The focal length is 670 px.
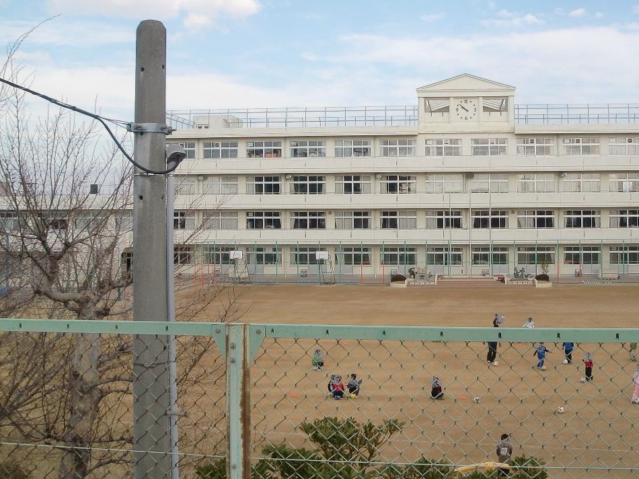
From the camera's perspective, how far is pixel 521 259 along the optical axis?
32570 millimetres

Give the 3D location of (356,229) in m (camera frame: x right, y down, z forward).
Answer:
(1.89, -0.55, 33.68)

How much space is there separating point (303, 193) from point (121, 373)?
1119 inches

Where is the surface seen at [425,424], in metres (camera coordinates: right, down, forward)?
(1.57, 2.71, 9.93)

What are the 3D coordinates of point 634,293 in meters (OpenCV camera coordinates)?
(12.73, 2.21, 26.08)

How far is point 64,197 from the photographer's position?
6.73 meters

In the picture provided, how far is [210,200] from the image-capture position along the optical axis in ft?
112

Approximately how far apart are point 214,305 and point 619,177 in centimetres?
2407

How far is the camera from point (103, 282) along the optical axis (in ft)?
19.7

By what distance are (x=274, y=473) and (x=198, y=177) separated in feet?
101

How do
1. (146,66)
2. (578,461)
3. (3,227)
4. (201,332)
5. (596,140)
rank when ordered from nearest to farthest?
(201,332), (146,66), (3,227), (578,461), (596,140)

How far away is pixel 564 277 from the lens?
31.5m

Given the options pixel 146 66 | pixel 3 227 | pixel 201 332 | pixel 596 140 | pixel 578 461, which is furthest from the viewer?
pixel 596 140

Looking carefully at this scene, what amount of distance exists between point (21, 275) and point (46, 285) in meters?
0.22

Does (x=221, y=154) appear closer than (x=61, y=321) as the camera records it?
No

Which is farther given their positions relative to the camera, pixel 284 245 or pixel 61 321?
pixel 284 245

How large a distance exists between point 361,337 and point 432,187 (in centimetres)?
3175

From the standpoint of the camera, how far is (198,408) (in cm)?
820

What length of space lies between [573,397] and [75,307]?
9304 mm

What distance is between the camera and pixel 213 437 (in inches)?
262

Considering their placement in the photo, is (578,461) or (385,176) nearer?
(578,461)

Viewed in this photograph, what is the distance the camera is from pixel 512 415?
1074 cm

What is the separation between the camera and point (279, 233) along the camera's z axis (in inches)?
1339
